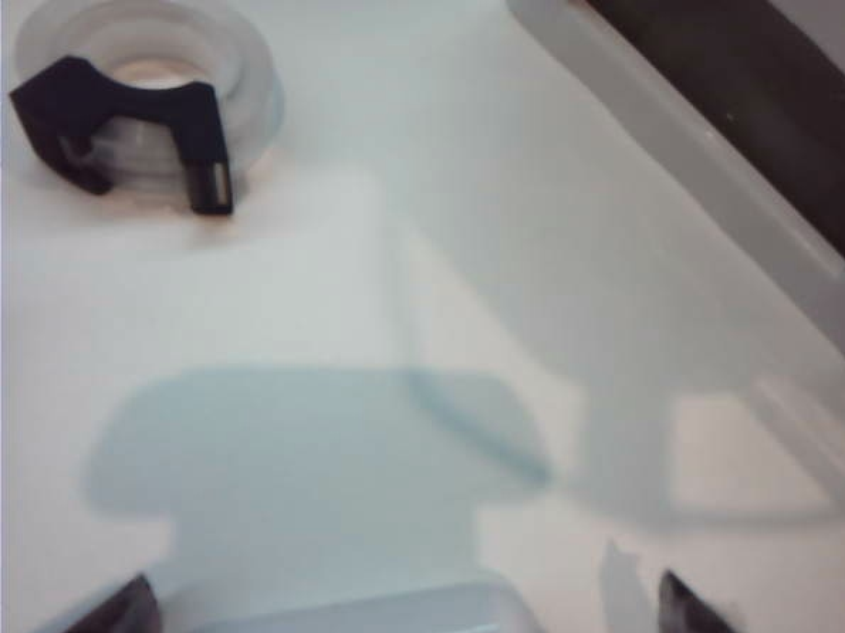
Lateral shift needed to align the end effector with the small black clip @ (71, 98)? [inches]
2.5 inches to the left
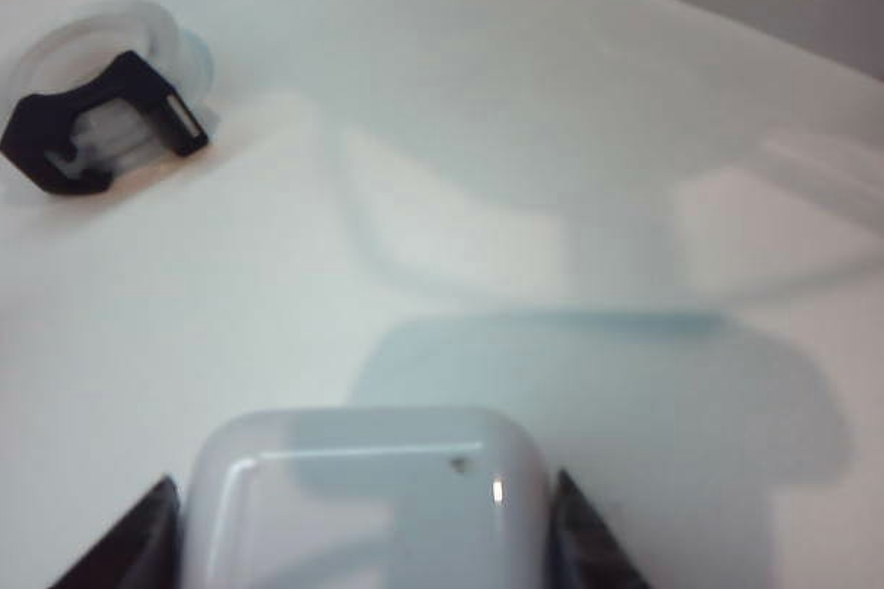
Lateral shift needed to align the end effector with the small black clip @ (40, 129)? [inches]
3.0 inches to the left
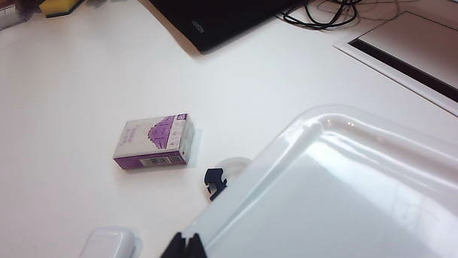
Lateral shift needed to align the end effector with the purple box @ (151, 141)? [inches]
2.6 inches to the left
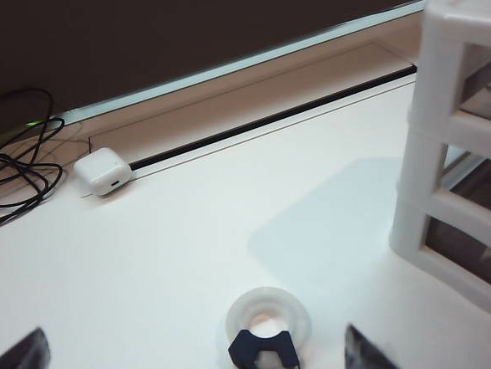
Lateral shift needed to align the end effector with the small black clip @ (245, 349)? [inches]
0.6 inches to the right
